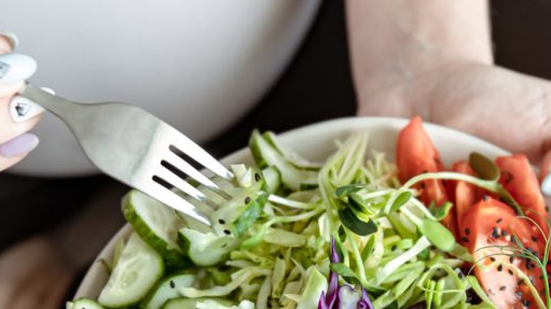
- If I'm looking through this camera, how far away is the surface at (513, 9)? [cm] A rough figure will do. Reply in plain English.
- The surface at (513, 9) sits 65 cm from the camera.
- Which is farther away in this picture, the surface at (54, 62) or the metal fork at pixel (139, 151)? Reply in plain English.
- In terms of distance to the camera, between the surface at (54, 62) and the metal fork at pixel (139, 151) the larger belongs to the surface at (54, 62).
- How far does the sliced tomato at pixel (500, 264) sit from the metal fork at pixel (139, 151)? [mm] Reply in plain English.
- A string stretched from the metal fork at pixel (139, 151) to the sliced tomato at pixel (500, 264) would measure 153 mm.
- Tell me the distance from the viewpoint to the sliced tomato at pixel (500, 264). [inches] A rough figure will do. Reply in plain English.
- The z-distance from the camera to the sliced tomato at pixel (500, 264) is 19 in.
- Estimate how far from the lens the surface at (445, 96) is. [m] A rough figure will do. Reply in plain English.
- In camera coordinates, the surface at (445, 96) has a depth of 0.60 m.
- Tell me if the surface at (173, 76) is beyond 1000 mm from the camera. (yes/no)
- No
